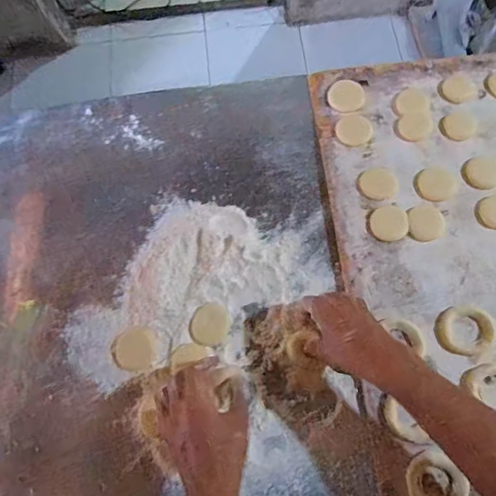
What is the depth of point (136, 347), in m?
0.52
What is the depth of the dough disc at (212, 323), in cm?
53.8
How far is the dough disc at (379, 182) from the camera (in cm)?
59.1
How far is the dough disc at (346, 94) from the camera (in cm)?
64.1
